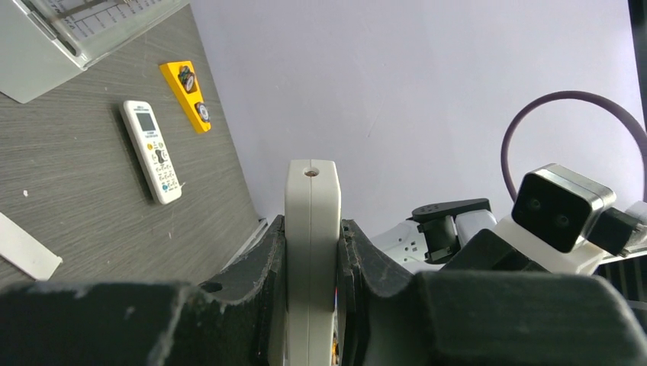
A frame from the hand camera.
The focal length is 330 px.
(1) Estimate the real-world distance between the spot at x=470, y=132 and the spot at x=460, y=43.
Solution: 202 mm
(2) What's the distance from my viewpoint to the spot at x=284, y=300?
Solution: 117 mm
(3) What depth does the camera see the spot at x=575, y=126 at?
Solution: 749 mm
(4) Would the spot at x=589, y=152 be more than 380 mm from the camera in this shot? Reply YES or NO.
Solution: YES
(5) how far is the spot at x=589, y=152 from the spot at x=371, y=232 in real life
Solution: 538 mm
(6) In this picture, how far from the camera is the spot at x=460, y=43?
Solution: 735 mm
(7) Distance between the spot at x=622, y=98 and the spot at x=575, y=126 please
Solution: 113 mm
